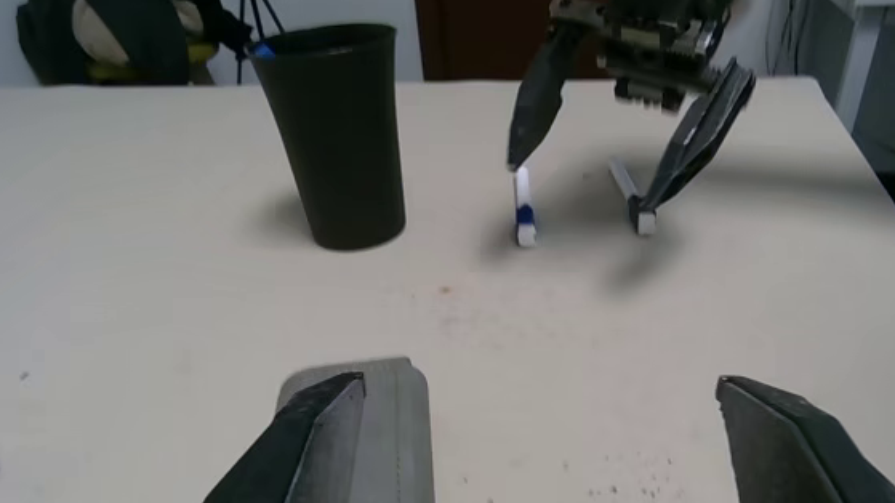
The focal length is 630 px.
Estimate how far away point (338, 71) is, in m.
0.310
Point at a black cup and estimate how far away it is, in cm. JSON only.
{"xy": [329, 76], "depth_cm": 31.0}
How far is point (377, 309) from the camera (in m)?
0.326
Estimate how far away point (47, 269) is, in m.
0.393
